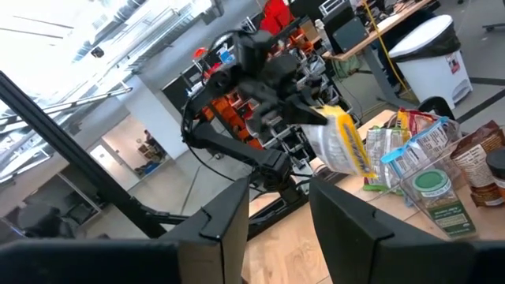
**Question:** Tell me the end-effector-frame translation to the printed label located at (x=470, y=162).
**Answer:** right: 29.9 cm, then down: 9.6 cm, then forward: 23.4 cm

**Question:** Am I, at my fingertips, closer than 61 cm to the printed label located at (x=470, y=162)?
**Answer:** yes

